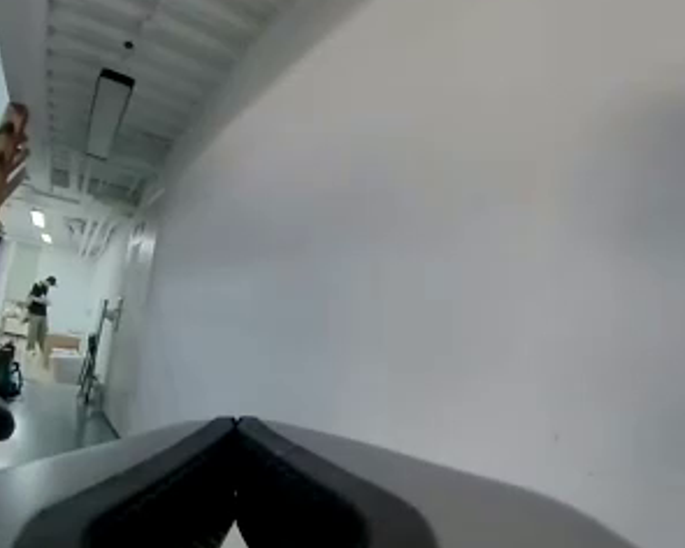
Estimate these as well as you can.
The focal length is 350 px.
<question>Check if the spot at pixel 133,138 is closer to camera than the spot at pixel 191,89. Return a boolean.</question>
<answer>False</answer>
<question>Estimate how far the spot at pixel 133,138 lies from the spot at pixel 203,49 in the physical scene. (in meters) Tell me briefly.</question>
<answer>It comes to 1.38 meters.</answer>
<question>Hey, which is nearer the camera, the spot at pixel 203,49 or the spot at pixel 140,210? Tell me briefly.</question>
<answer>The spot at pixel 203,49 is nearer the lens.</answer>
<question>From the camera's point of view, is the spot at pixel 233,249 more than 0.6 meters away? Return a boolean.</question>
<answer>True</answer>
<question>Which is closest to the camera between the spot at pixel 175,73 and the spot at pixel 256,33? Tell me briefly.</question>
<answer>Looks like the spot at pixel 256,33.</answer>
